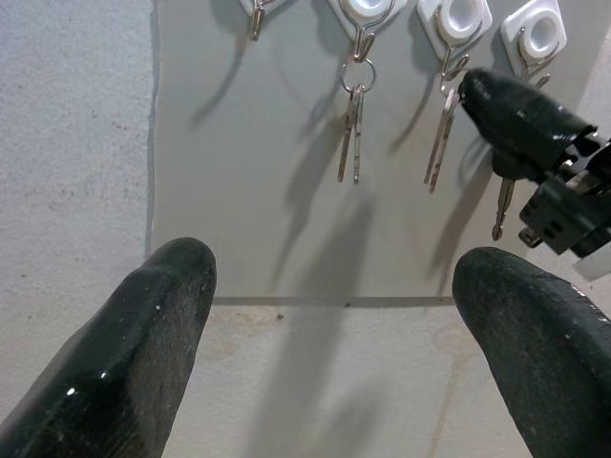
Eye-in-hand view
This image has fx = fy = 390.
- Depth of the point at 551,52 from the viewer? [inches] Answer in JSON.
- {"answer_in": 10.1}
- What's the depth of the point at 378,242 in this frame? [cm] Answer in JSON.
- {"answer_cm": 28.2}
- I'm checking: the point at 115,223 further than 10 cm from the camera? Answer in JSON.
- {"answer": true}
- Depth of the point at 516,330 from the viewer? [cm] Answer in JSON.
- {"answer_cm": 7.6}
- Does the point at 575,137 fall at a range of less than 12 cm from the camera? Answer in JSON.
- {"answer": false}
